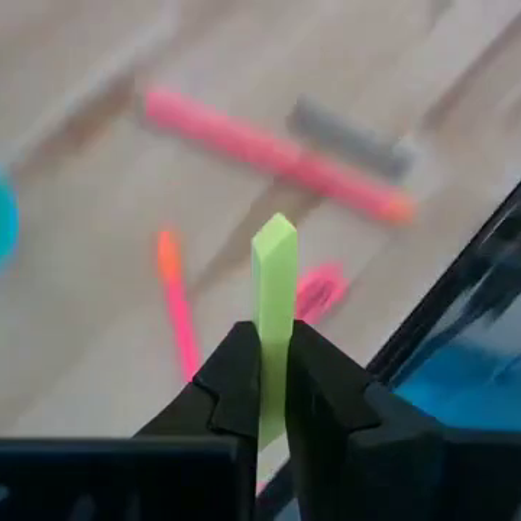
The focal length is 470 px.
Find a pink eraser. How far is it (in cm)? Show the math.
Position in the image: (322, 287)
Opposite edges: (303, 278), (332, 307)
Size in pixels = sqrt((332 - 303)**2 + (307 - 278)**2) = 41 px
True size ~ 2.6 cm
Depth = focal length * true size / size in pixels = 470 * 2.6 / 41 = 29.8 cm
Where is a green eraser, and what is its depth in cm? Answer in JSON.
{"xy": [274, 245], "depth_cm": 8.8}
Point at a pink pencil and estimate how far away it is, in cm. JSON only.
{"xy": [232, 138], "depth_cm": 24.8}
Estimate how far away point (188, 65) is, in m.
0.235
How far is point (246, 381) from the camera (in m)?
0.075
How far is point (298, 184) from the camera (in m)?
0.267
